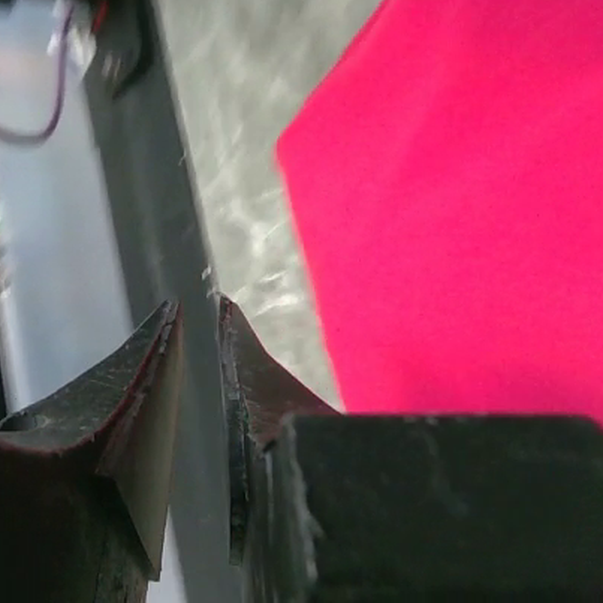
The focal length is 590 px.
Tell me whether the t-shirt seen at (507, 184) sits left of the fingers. No
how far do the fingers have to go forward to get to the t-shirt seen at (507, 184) 0.050 m ahead.
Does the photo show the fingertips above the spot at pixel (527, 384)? Yes.
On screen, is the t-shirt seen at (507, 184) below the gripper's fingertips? No.
